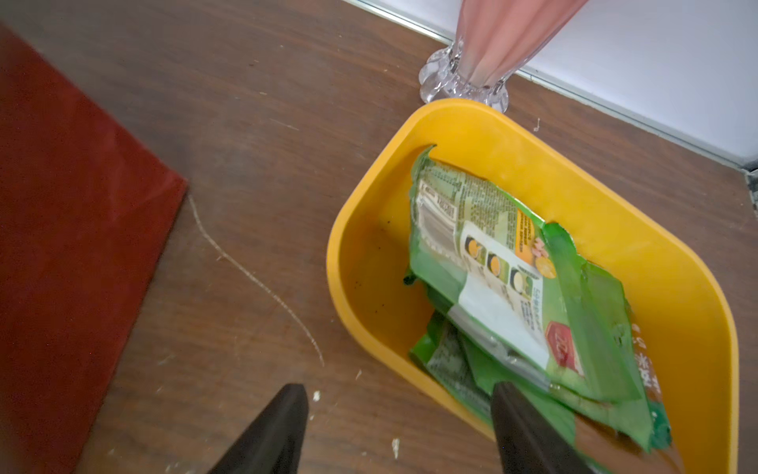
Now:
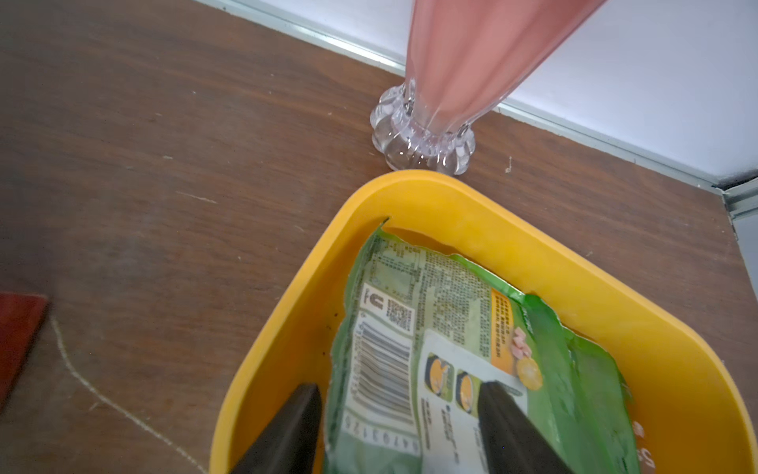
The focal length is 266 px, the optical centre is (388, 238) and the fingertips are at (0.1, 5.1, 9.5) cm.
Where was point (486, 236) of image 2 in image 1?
[516, 165]
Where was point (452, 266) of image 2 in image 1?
[486, 186]
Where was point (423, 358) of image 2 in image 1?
[463, 236]
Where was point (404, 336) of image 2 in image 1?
[449, 220]
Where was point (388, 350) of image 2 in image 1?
[439, 222]
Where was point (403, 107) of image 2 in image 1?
[448, 65]
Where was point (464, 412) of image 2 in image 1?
[493, 275]
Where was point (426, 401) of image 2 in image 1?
[467, 257]
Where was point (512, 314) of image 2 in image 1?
[533, 228]
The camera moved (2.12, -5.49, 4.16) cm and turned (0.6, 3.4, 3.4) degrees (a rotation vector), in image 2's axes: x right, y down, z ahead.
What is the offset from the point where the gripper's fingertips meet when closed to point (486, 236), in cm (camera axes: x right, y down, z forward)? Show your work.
Match in image 1: (516, 165)
Lens distortion: small
With the camera's turn undone = (516, 165) rotated by (-0.6, -3.4, -3.4) degrees = (492, 163)
Disparity in y = 163 − 236 = -73 px
Pixels from centre = 163 − 238 = -75 px
Depth = (focal length × move down − pixels from centre × move ahead) / disparity = (266 × (-5.49) − (-75) × 4.16) / (-73) = (-1460.34 − (-312)) / (-73) = -1148.34 / (-73) = 15.7 cm
Right of the camera = (x − centre x) × depth / focal length = (486 − 388) × 15.7 / 266 = 5.8 cm
Down from the camera = (y − centre y) × depth / focal length = (236 − 238) × 15.7 / 266 = -0.1 cm
Offset = (right, down, depth) − fingertips = (5.8, -0.1, 15.7) − (0.1, 5.1, 9.5) = (5.7, -5.2, 6.2) cm
Would closing now pinch that exact spot? no
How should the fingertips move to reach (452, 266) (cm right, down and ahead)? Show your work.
Match in image 1: (486, 186)
Lens distortion: small
With the camera's turn undone = (486, 186) rotated by (-0.6, -3.4, -3.4) degrees = (465, 185)
Disparity in y = 185 − 266 = -81 px
Pixels from centre = 185 − 238 = -53 px
Depth = (focal length × move down − pixels from centre × move ahead) / disparity = (266 × (-5.49) − (-53) × 4.16) / (-81) = (-1460.34 − (-220.48)) / (-81) = -1239.86 / (-81) = 15.3 cm
Right of the camera = (x − centre x) × depth / focal length = (452 − 388) × 15.3 / 266 = 3.7 cm
Down from the camera = (y − centre y) × depth / focal length = (266 − 238) × 15.3 / 266 = 1.6 cm
Offset = (right, down, depth) − fingertips = (3.7, 1.6, 15.3) − (0.1, 5.1, 9.5) = (3.6, -3.5, 5.8) cm
Would closing now pinch that exact spot? no
